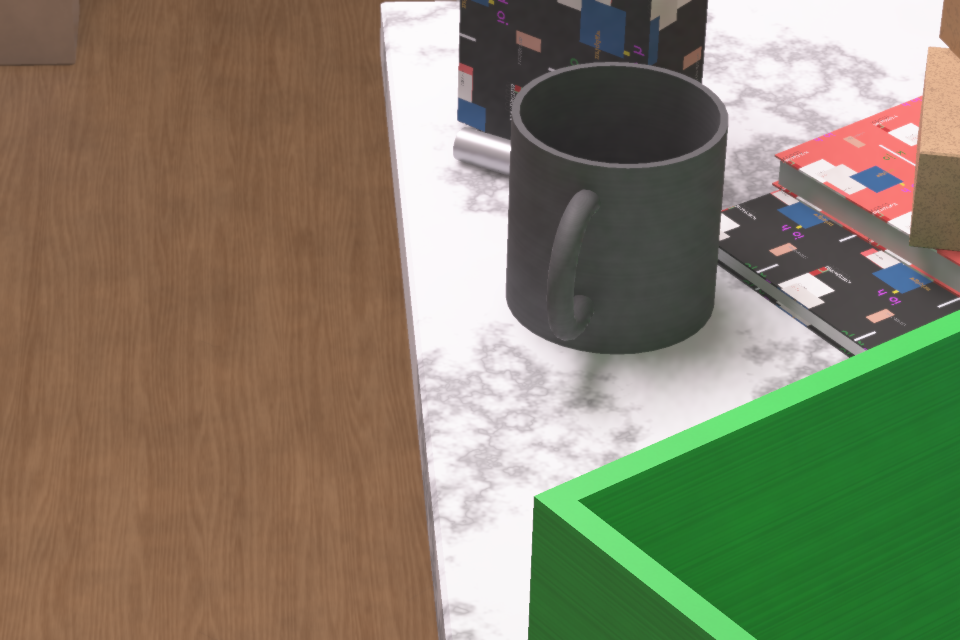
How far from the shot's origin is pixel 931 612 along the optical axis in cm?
82.2

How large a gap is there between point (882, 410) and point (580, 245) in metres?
0.35

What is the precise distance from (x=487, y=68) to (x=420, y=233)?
0.302 ft

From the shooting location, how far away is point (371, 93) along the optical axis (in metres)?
2.93

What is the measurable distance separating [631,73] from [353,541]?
1.20m

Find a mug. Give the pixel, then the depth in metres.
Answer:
[611,221], 1.122 metres

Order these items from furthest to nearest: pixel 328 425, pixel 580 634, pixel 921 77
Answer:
1. pixel 328 425
2. pixel 921 77
3. pixel 580 634

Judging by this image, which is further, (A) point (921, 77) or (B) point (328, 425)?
(B) point (328, 425)

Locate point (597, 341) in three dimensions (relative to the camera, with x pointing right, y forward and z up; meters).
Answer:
(0.045, 1.151, -0.008)

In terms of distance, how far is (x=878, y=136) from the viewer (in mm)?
1253

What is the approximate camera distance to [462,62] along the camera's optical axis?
128.4cm

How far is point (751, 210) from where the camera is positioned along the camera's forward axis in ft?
4.03

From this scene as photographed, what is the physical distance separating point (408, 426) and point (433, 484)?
54.36 inches

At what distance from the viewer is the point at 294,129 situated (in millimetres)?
2867

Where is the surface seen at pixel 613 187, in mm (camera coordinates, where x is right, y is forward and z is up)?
(49, 1114, 49)

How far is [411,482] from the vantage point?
239.8 cm

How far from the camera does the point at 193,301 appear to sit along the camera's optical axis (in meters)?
2.61

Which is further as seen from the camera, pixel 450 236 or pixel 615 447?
pixel 450 236
